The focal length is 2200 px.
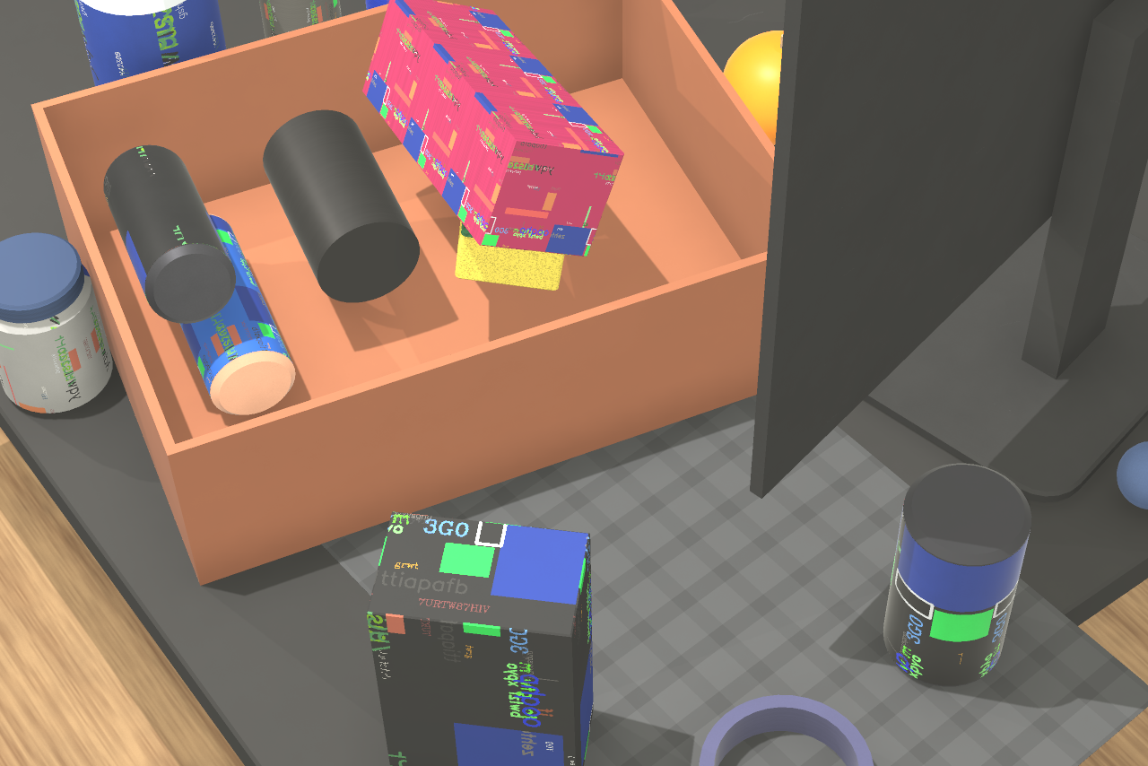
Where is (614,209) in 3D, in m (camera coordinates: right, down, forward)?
(0.027, -0.114, 1.448)

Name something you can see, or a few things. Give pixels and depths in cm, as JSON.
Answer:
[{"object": "jar", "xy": [49, 326], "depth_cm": 128.6}]

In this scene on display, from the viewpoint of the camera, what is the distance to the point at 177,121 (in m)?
1.398

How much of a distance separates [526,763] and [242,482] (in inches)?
8.85

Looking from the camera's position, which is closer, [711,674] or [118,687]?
[711,674]

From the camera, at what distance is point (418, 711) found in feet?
3.652

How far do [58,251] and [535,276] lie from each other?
0.283 meters

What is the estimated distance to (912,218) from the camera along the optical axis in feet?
3.587

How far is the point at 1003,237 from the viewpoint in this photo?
1212mm

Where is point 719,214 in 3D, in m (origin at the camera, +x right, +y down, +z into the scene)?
(0.095, -0.109, 1.429)

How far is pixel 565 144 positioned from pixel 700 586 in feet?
0.861

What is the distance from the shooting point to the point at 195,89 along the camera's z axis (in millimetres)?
1385

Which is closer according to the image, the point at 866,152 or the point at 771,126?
the point at 866,152

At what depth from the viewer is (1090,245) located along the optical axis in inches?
49.32

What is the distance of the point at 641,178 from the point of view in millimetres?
1467

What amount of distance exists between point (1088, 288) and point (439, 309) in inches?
15.75

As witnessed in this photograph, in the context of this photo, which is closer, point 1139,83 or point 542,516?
point 1139,83

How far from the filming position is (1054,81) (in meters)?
1.149
